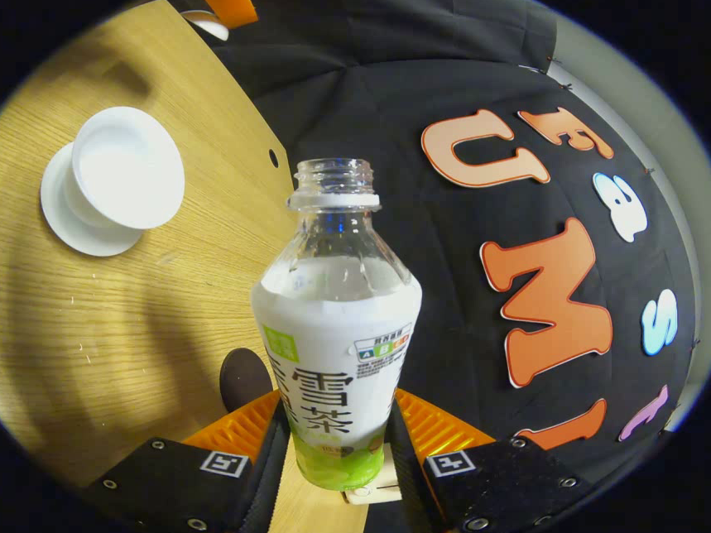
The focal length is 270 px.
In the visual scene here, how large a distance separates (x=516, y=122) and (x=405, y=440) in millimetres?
983

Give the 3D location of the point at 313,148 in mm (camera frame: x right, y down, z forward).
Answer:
(-118, -397, 711)

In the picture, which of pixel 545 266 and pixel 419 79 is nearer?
pixel 545 266

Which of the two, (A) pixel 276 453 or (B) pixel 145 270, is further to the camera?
(B) pixel 145 270

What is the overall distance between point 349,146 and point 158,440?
787 millimetres

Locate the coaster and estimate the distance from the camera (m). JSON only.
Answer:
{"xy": [242, 376], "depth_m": 0.236}

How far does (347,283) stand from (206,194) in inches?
12.05

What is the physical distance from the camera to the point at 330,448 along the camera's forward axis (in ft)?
0.301

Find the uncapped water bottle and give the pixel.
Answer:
(338,333)

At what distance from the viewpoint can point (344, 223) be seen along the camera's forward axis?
0.081 m

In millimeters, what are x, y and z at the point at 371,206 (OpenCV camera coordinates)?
(5, -21, 82)

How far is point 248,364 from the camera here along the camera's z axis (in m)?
0.254

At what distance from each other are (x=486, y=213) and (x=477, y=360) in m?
0.386

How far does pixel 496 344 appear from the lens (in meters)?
0.512

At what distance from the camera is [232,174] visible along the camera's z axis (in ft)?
1.225

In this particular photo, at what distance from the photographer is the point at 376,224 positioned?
635 millimetres

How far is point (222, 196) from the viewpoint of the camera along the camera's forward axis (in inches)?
12.90

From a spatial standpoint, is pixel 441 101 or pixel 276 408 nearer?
pixel 276 408

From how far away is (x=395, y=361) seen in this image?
0.269 feet

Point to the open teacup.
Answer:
[127, 168]
